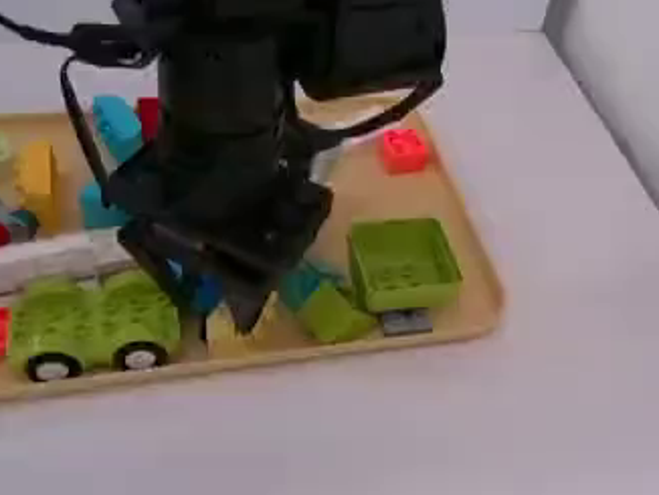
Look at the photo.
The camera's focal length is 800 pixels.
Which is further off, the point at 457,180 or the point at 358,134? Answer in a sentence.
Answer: The point at 457,180 is more distant.
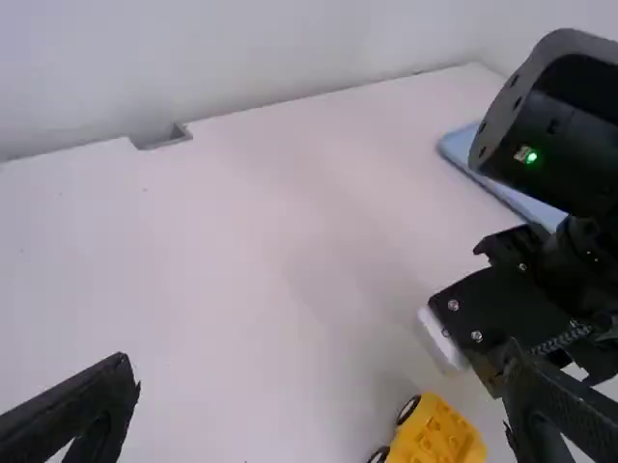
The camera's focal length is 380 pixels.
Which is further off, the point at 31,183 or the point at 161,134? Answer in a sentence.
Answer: The point at 161,134 is more distant.
